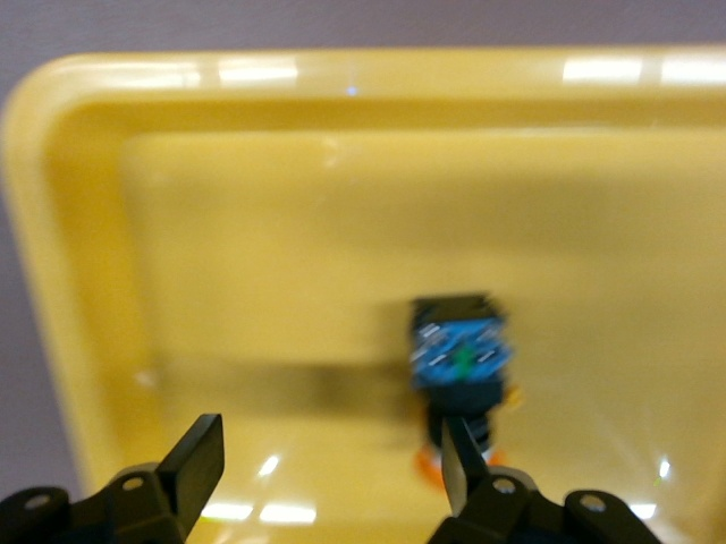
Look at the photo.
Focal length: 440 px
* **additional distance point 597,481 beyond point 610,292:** 0.033 meters
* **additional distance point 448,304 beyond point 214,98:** 0.042 meters
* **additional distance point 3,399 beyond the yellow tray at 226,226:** 0.029 meters
